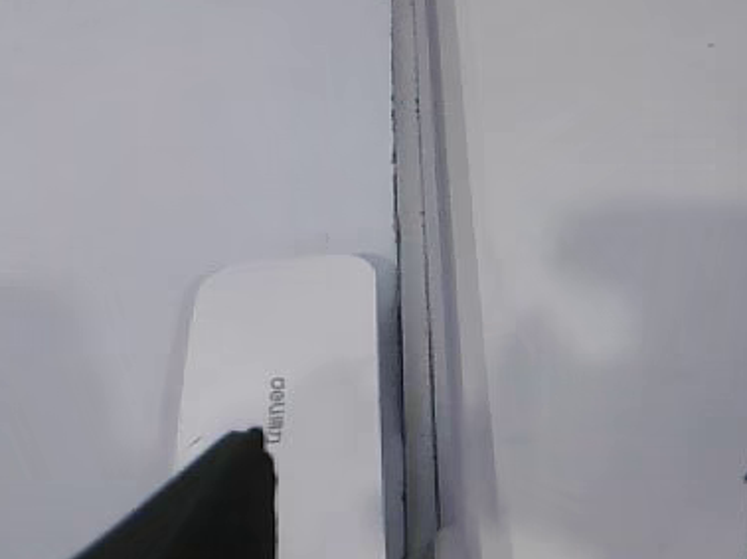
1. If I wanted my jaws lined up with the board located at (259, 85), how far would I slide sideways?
The left/right displacement of the board located at (259, 85) relative to the tool tip is 10.7 cm to the left.
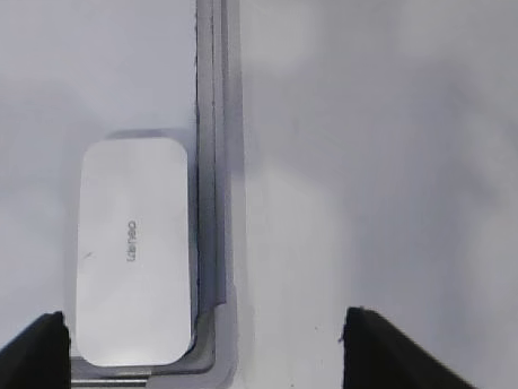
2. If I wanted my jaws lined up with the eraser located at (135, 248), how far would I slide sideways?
The left/right displacement of the eraser located at (135, 248) relative to the tool tip is 3.4 cm to the left.
